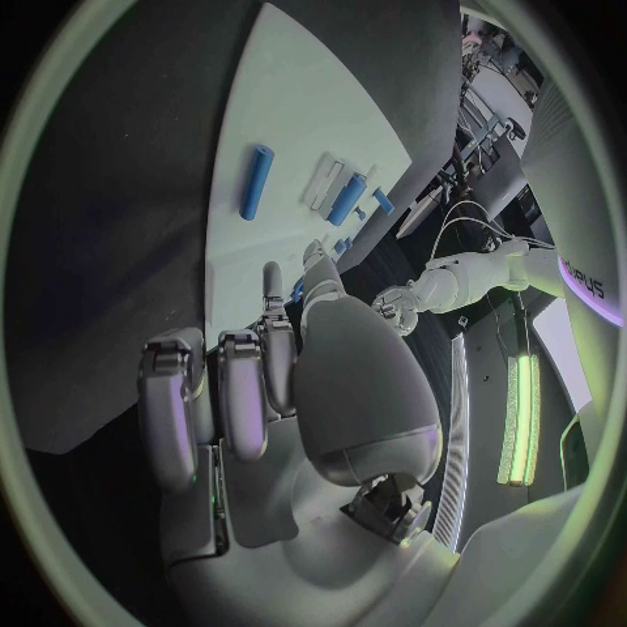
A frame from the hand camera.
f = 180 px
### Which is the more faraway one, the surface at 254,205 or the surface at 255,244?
surface at 255,244

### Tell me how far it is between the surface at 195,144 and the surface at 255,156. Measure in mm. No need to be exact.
41

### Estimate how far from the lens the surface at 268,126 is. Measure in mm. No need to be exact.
96

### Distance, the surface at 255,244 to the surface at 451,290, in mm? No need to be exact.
414

